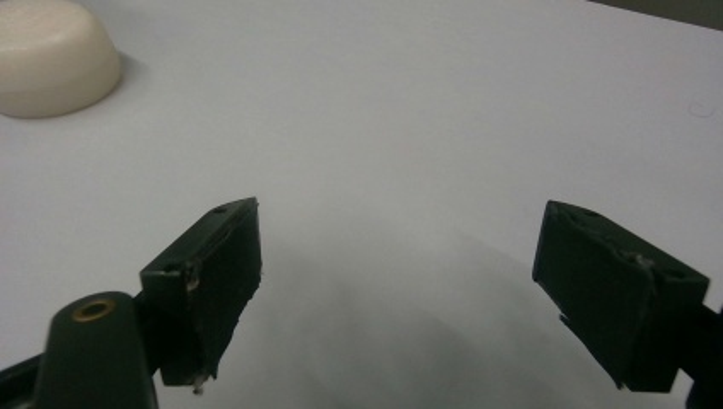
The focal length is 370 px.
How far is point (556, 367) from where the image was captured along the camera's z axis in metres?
0.121

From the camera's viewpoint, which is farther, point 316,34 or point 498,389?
point 316,34

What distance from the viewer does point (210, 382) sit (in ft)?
0.365

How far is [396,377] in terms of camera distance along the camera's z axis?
116 millimetres

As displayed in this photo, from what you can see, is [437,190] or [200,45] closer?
[437,190]

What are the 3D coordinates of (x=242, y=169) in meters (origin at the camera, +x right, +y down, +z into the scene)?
(-0.055, -0.016, 0.171)

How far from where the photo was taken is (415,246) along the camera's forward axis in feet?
0.490

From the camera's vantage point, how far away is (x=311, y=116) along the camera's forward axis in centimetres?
20.2

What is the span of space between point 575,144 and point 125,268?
22.1 cm

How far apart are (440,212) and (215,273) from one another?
111 mm

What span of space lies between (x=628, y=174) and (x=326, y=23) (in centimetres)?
22.4

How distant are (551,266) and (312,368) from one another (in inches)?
3.00

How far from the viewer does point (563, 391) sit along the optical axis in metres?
0.116

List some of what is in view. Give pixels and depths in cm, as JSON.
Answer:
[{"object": "puck", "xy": [52, 55], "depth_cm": 16.9}]

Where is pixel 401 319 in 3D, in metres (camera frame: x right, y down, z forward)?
(0.014, 0.040, 0.129)

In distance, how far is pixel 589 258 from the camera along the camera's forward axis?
7.6 centimetres

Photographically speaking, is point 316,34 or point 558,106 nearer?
point 558,106

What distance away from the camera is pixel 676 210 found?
0.173m
